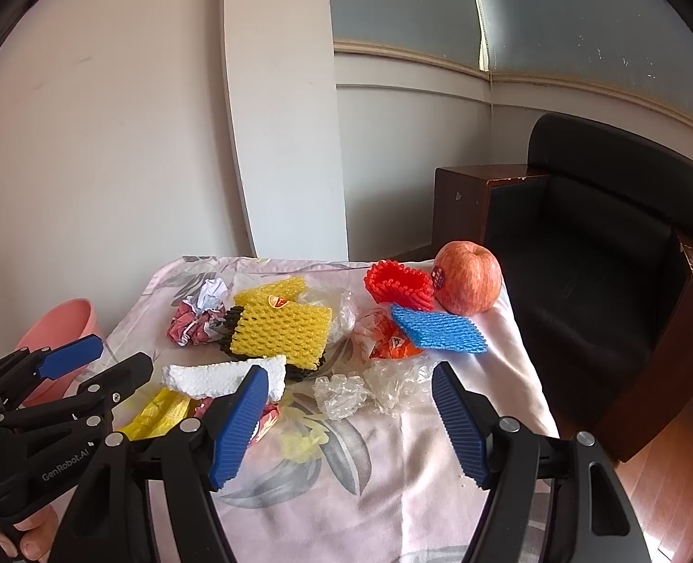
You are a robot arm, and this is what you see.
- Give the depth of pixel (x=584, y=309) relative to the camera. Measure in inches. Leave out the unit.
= 19.3
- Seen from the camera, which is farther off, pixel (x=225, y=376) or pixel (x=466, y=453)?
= pixel (x=225, y=376)
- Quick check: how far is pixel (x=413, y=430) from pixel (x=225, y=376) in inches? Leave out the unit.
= 5.8
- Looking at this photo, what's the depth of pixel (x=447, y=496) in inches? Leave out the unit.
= 5.5
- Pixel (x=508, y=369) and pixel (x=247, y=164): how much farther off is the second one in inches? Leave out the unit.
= 15.5
